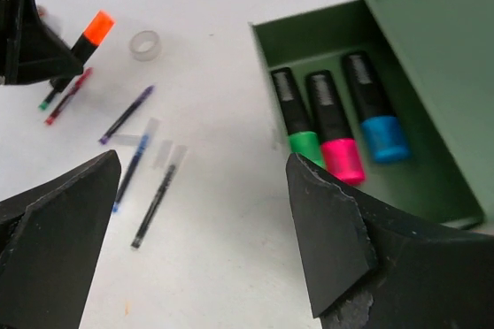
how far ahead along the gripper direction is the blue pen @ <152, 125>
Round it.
About 9 inches.

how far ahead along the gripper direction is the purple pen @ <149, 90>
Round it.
About 12 inches.

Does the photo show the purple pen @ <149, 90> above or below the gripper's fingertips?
In the photo, the purple pen @ <149, 90> is above the gripper's fingertips.

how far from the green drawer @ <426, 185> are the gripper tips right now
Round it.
About 7 inches.

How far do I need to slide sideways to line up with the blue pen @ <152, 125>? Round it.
4 inches to the left to line up with the blue pen @ <152, 125>.

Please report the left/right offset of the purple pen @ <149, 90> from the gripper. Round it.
Roughly 4 inches to the left.

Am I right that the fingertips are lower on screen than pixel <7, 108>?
Yes.

